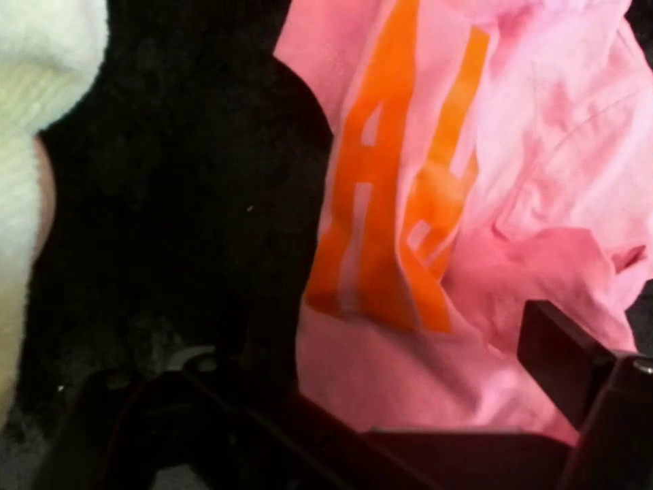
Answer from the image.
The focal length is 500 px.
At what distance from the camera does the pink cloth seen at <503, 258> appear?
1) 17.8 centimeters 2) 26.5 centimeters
1
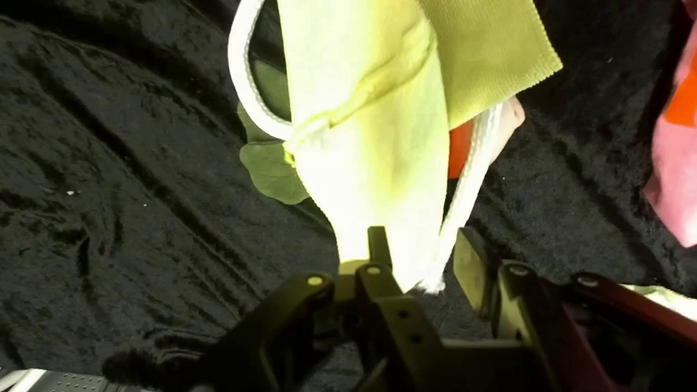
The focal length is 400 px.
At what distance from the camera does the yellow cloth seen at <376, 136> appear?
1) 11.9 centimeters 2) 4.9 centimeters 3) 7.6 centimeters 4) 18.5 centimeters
4
